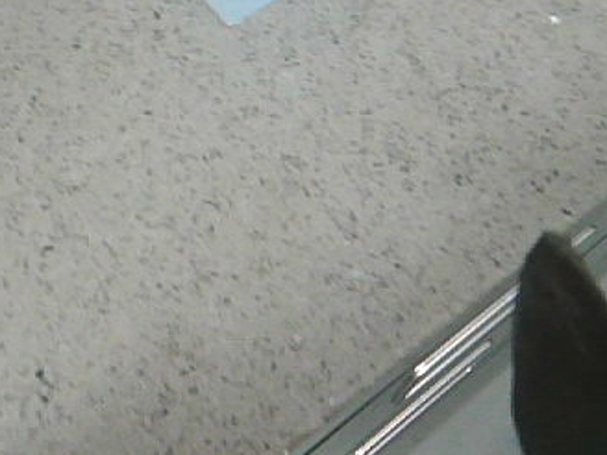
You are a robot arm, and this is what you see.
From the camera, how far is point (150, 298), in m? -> 0.292 m
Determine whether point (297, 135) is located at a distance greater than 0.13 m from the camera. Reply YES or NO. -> YES
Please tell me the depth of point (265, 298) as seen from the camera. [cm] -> 29.6 cm
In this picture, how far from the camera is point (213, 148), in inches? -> 12.5 in
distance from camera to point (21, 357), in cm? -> 28.0 cm
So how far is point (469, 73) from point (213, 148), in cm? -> 10.2 cm
